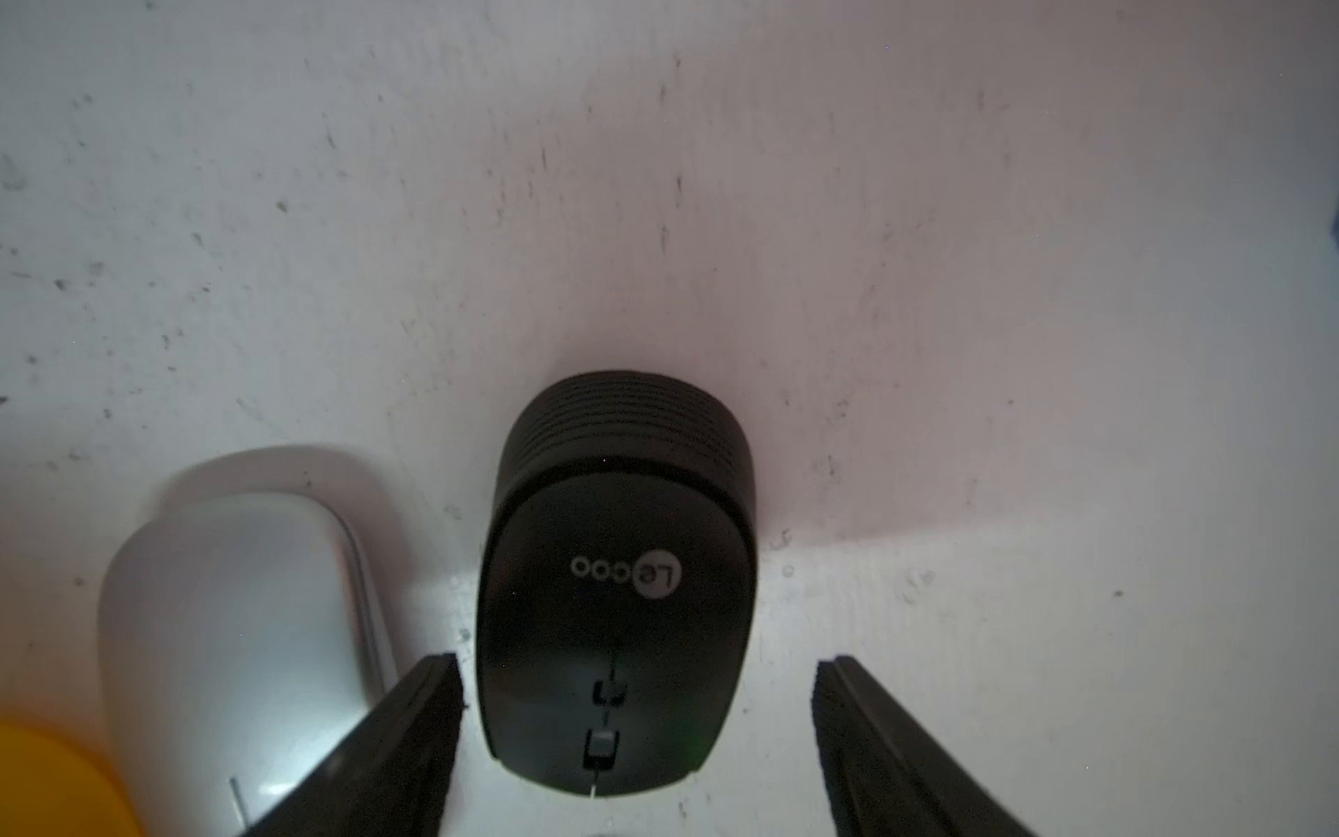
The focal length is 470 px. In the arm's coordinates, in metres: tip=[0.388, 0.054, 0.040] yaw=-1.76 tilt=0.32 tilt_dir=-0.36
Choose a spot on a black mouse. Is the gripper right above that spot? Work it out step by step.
Black mouse: at (615, 615)
Spot straight below the gripper: (651, 685)
Error right in the picture ≈ -0.007 m
Error up in the picture ≈ 0.016 m
Picture right, in the arm's axes = (cos(yaw), sin(yaw)) = (cos(-1.76), sin(-1.76)) = (-0.188, -0.982)
Picture up, in the arm's axes = (-sin(yaw), cos(yaw)) = (0.982, -0.188)
Move = error right × picture right + error up × picture up = -0.007 × (-0.188, -0.982) + 0.016 × (0.982, -0.188) = (0.017, 0.004) m
New position = tip + move = (0.388, 0.054) + (0.017, 0.004) = (0.405, 0.058) m
Length of the move = √(0.017² + 0.004²) = 0.017 m
Lined up (within 0.02 m)? 0.017 < 0.02, so yes
